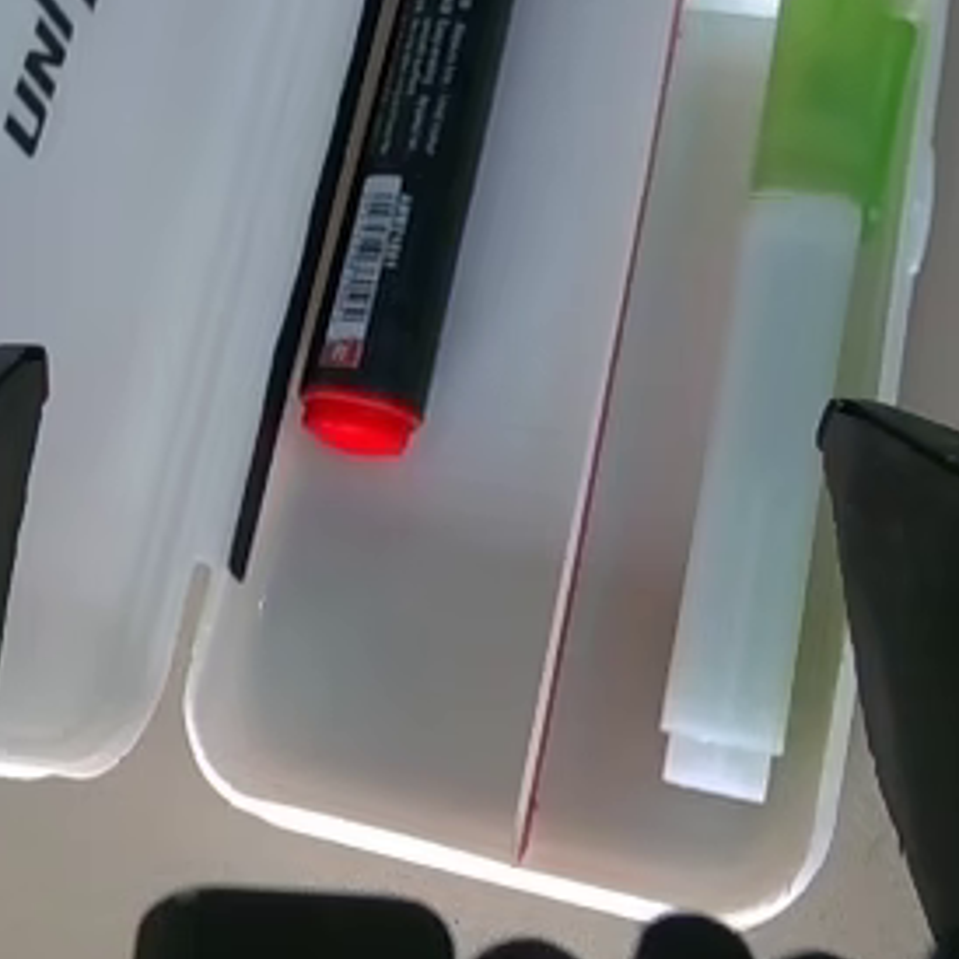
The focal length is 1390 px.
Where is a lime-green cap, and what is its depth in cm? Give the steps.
Pixel: (845, 47)
Endpoints: (771, 78), (903, 100)
Apparent size = √((903 − 771)² + (100 − 78)²) = 134 px
True size ≈ 1.8 cm
Depth = focal length × true size ÷ apparent size = 1390 × 1.8 ÷ 134 = 18.7 cm
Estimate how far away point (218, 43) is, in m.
0.203
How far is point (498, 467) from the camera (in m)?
0.203
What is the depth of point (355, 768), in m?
0.192
